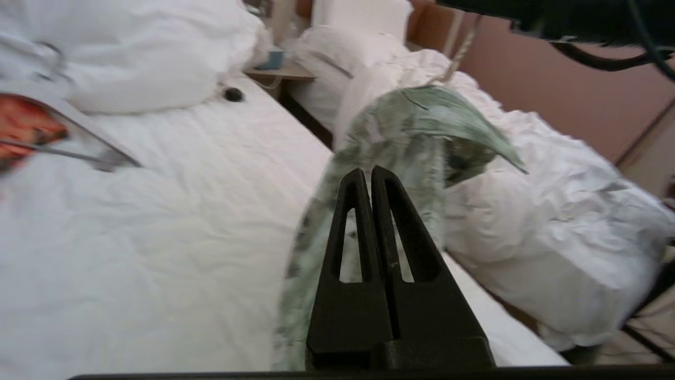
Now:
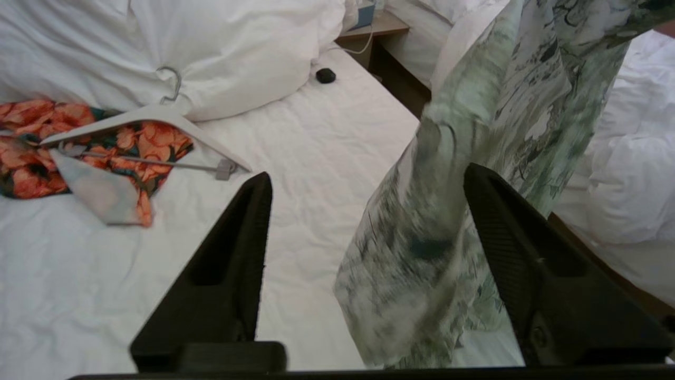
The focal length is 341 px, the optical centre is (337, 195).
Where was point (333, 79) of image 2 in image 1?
[242, 98]
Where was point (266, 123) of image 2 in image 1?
[164, 125]
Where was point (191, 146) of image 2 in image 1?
[65, 133]
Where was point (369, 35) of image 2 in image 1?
[278, 76]
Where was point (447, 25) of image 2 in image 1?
[348, 77]
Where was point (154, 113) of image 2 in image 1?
[21, 87]
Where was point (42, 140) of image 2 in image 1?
out of view
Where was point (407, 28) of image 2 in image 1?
[313, 78]
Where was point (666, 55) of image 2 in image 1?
[512, 120]
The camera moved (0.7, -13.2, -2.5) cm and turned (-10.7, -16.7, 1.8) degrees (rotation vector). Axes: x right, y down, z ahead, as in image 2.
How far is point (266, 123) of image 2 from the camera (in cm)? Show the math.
In image 1: (164, 125)
Lens distortion: small
With the camera's turn undone = (164, 125) rotated by (10.7, 16.7, -1.8) degrees = (267, 69)
Parallax in y = 69 − 123 = -54 px
Pixels from centre = 69 − 195 = -126 px
Depth = (focal length × move down − pixels from centre × move ahead) / parallax = (341 × (-13.2) − (-126) × (-2.5)) / (-54) = (-4501.2 − 315) / (-54) = -4816.2 / (-54) = 89.2 cm
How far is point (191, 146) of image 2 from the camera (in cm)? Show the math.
In image 1: (65, 133)
Lens distortion: small
With the camera's turn undone = (65, 133) rotated by (10.7, 16.7, -1.8) degrees = (190, 86)
Parallax in y = 86 − 146 = -60 px
Pixels from centre = 86 − 195 = -109 px
Depth = (focal length × move down − pixels from centre × move ahead) / parallax = (341 × (-13.2) − (-109) × (-2.5)) / (-60) = (-4501.2 − 272.5) / (-60) = -4773.7 / (-60) = 79.6 cm
